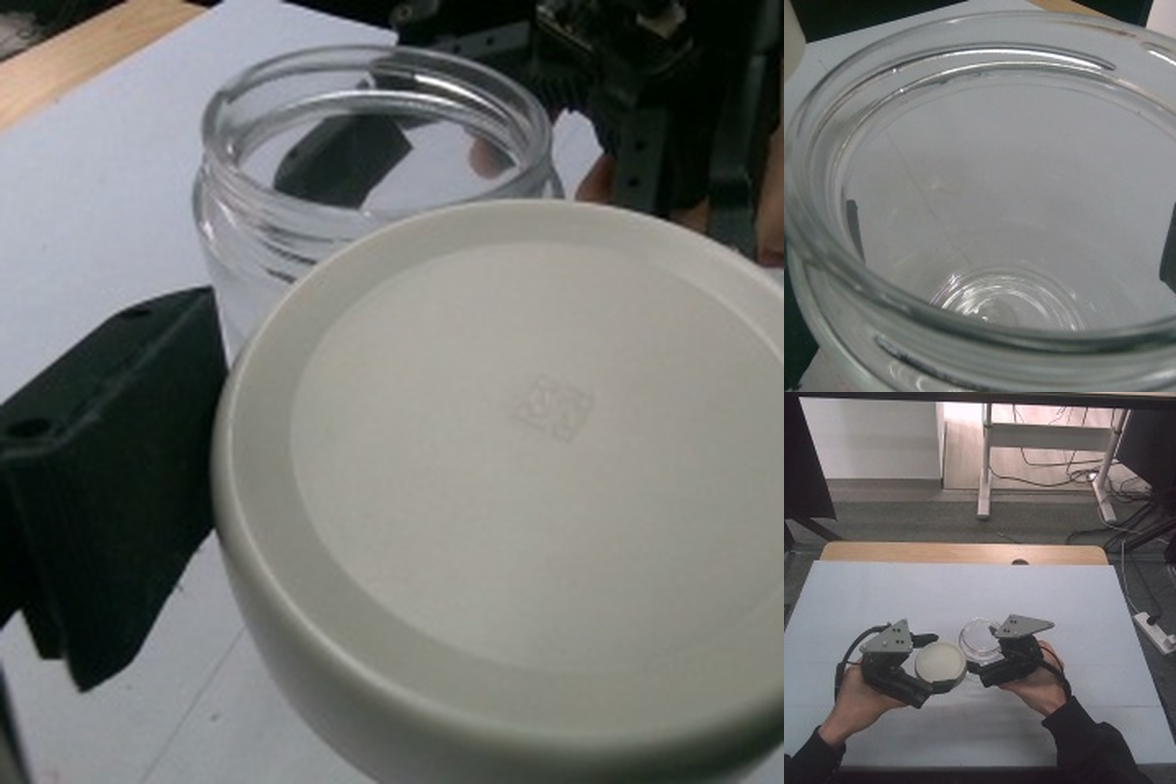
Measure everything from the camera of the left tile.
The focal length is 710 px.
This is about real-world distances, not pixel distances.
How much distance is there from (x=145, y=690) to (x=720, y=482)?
21.6 centimetres

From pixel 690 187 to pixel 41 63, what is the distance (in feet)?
1.732

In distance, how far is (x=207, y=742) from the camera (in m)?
0.225

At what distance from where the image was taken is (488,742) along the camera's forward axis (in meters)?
0.060

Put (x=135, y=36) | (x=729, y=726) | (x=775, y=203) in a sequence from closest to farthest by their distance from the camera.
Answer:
(x=729, y=726), (x=775, y=203), (x=135, y=36)

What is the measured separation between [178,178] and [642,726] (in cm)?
41.5

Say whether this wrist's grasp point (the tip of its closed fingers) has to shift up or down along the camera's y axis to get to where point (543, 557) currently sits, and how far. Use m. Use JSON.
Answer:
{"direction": "down", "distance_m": 0.021}

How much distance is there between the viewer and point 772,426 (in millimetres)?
76

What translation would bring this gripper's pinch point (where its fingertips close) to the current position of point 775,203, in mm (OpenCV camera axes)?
(89, -50, 85)

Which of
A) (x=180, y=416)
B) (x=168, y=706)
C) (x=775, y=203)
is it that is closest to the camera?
(x=180, y=416)

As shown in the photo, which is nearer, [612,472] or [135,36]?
[612,472]

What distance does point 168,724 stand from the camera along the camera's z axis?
22.9 cm

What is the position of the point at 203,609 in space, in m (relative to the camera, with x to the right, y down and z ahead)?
(-0.063, 0.074, 0.253)

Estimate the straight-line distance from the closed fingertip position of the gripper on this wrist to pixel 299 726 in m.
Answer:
0.169

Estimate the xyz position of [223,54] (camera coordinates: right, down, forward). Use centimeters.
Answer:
(-11.5, -23.7, 51.9)

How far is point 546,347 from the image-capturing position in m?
0.085

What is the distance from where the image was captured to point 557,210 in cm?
9.7

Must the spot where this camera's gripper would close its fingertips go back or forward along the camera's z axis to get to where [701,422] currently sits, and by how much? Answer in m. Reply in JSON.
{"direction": "back", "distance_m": 0.028}

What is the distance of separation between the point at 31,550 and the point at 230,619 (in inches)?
7.55

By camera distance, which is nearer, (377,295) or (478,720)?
(478,720)

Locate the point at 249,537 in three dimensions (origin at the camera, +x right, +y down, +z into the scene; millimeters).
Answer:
(-14, 15, 74)

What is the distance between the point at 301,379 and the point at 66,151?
417mm

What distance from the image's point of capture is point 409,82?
19.2 centimetres

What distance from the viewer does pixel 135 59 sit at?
0.511 m

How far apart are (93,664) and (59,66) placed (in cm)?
57.2

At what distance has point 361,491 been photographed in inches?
3.04

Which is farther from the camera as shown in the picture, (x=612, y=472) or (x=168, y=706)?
(x=168, y=706)
